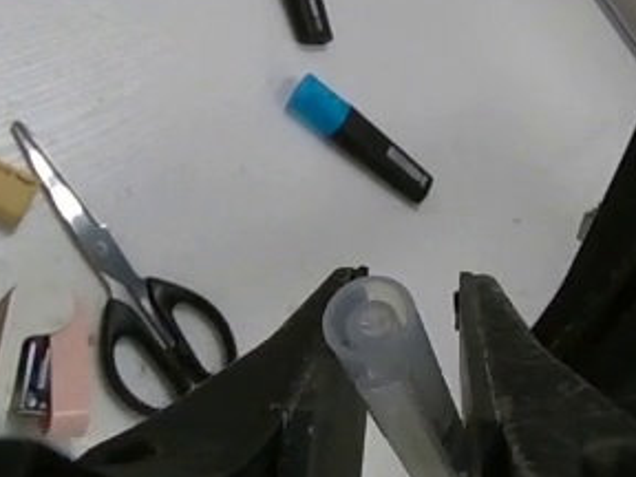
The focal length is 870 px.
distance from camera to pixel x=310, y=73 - 0.52 m.
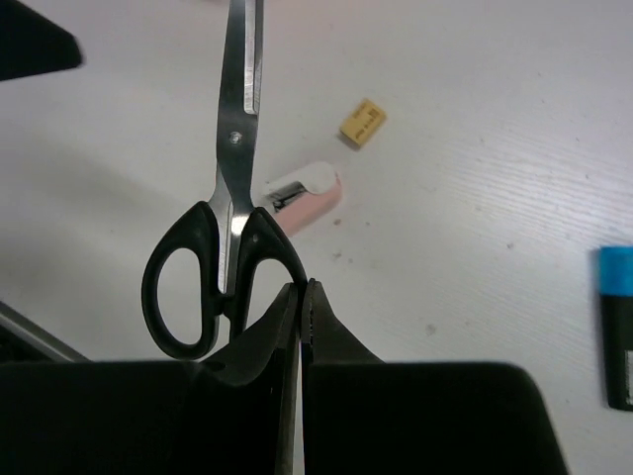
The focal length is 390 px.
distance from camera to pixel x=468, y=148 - 0.30 m.
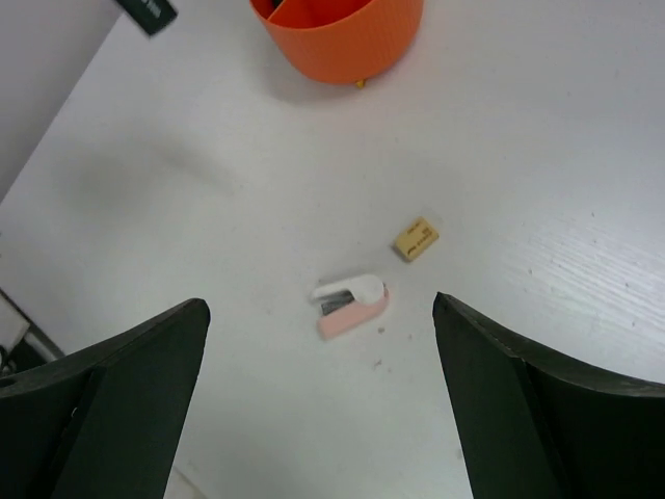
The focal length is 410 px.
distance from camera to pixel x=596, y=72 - 0.34 m.
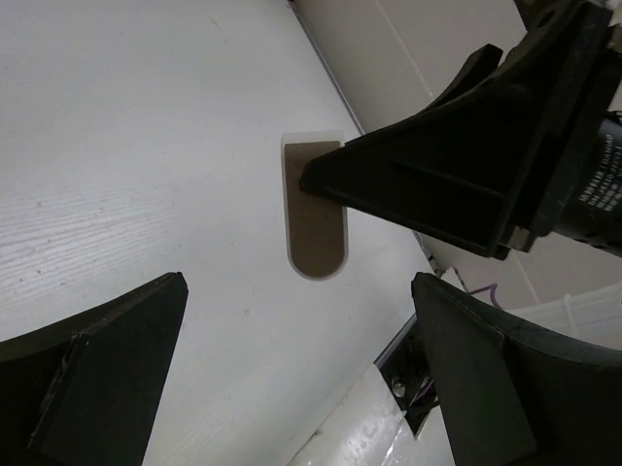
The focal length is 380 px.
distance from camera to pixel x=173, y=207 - 0.42 m.
